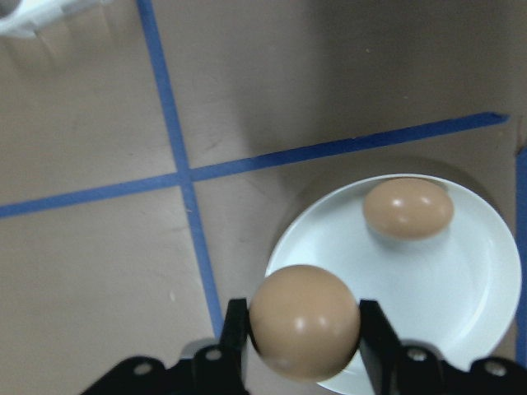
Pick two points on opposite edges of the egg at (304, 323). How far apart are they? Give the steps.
Physical size ≈ 4.0 cm
Opposite edges: (250, 323), (360, 323)
Size in pixels = 360 − 250 = 110 px
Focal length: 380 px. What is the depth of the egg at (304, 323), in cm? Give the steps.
Distance = focal length × physical size / size in pixels = 380 × 4.0 / 110 = 13.8 cm
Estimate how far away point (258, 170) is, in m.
0.28
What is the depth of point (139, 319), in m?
0.31
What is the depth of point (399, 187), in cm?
24.6
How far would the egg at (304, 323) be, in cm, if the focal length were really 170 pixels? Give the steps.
Distance = focal length × physical size / size in pixels = 170 × 4.0 / 110 = 6.2 cm
